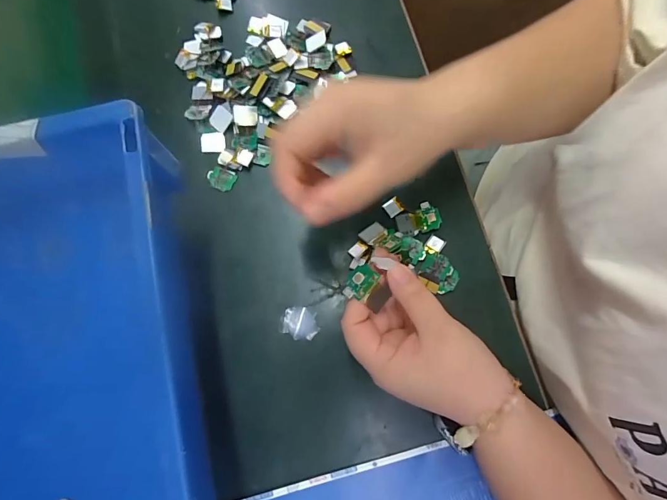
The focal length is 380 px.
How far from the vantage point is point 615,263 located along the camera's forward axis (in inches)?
8.42

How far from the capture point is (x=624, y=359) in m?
0.205

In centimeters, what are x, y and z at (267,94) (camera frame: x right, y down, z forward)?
(-6.1, -14.4, 36.1)

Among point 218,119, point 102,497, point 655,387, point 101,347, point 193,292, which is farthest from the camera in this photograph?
point 218,119

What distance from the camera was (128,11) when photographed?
40.9 cm

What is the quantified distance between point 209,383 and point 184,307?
0.068 m

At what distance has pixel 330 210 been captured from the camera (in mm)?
223

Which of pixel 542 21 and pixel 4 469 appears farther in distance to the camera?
pixel 542 21

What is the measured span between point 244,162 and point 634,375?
0.328m

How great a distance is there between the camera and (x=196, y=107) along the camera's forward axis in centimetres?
37.1

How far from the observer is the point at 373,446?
0.301 meters

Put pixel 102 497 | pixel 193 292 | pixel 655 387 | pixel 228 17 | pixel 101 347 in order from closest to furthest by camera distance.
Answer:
1. pixel 655 387
2. pixel 102 497
3. pixel 101 347
4. pixel 193 292
5. pixel 228 17

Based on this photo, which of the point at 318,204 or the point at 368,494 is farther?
the point at 368,494

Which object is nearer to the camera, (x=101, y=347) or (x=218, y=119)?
(x=101, y=347)

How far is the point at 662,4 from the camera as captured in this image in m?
0.248

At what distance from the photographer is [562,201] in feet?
0.907

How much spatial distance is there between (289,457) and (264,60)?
1.186ft

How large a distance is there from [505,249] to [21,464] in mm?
427

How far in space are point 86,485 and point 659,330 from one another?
349 mm

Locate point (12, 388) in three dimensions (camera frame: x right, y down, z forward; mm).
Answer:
(-225, 98, 269)

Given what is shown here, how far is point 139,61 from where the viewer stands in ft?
1.312

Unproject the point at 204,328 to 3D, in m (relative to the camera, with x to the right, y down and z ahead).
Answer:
(-0.109, 0.067, 0.323)

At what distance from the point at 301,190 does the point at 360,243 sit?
127 mm
